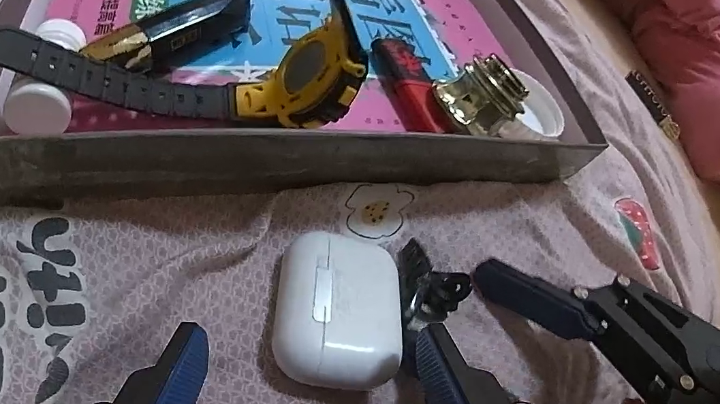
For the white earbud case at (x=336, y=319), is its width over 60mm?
no
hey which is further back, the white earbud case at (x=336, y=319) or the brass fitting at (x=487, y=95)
the brass fitting
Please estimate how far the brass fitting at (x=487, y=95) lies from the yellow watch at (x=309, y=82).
80mm
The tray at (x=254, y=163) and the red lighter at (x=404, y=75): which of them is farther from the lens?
the red lighter
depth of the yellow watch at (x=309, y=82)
149mm
